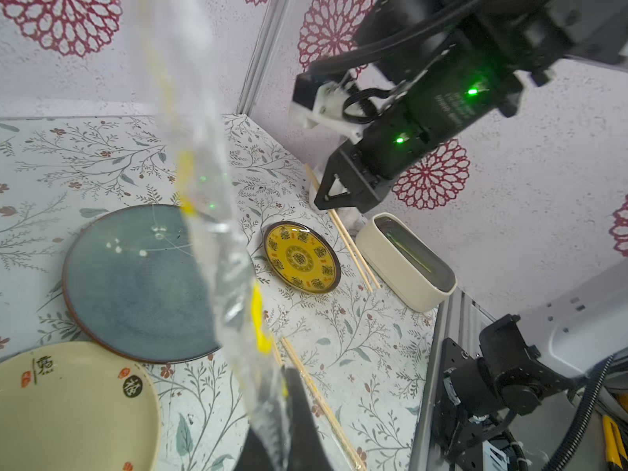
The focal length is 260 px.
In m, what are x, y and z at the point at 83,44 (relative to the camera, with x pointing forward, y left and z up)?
(0.402, 0.386, 0.301)

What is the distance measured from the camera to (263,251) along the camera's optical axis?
434 millimetres

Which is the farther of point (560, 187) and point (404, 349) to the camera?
point (560, 187)

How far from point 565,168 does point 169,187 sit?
0.72 meters

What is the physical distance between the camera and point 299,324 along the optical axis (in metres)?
0.37

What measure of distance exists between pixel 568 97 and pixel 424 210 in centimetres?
30.1

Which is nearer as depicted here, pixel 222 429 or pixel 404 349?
pixel 222 429

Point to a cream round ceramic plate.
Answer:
(31, 407)

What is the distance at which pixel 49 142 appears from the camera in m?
0.35

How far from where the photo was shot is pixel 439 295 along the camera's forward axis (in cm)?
51.3

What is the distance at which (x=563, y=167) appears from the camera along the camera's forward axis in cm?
55.1

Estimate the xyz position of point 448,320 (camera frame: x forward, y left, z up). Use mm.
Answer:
(576, -272, -164)

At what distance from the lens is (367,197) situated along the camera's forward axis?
0.916 feet

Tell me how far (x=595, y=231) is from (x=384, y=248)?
1.295 ft

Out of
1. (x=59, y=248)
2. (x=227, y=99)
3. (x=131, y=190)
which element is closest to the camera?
(x=59, y=248)

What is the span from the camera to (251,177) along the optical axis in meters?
0.57

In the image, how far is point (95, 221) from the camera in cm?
27.9

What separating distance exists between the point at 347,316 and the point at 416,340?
14.6cm
